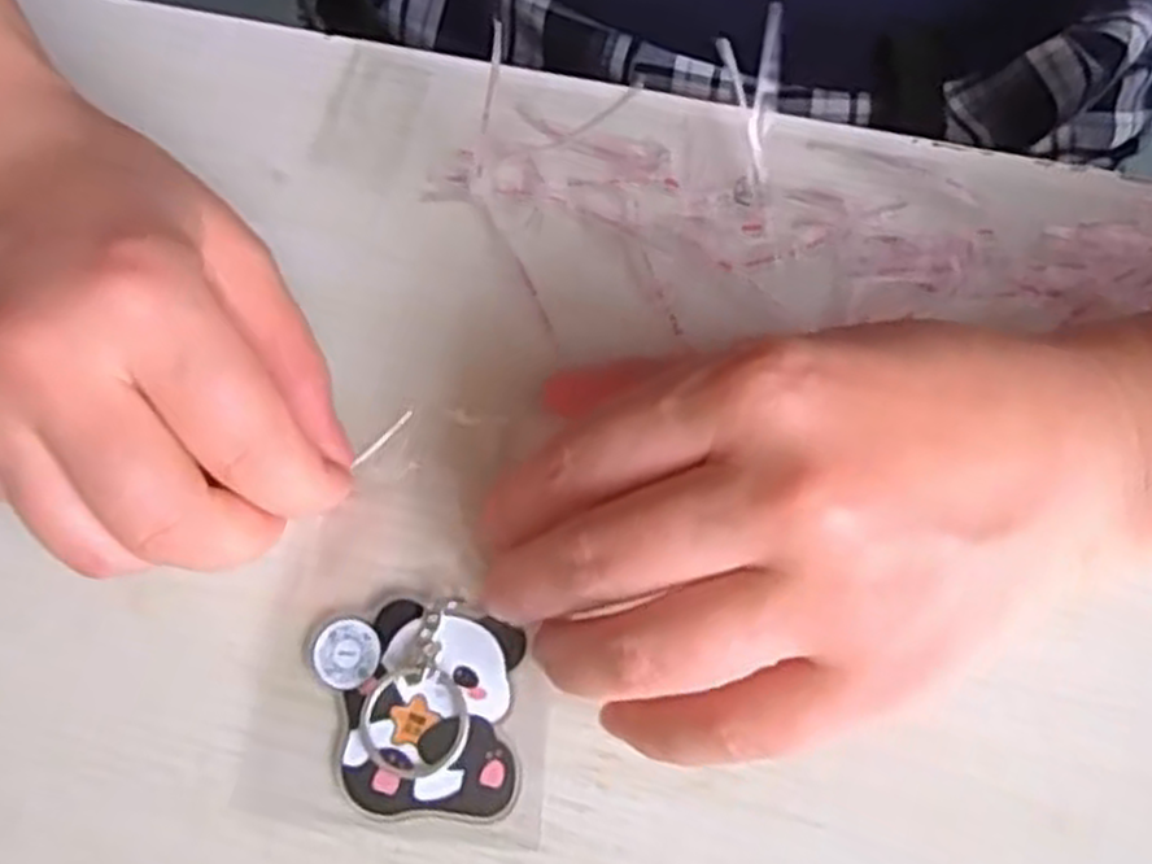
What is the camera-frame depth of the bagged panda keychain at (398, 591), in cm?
25.0
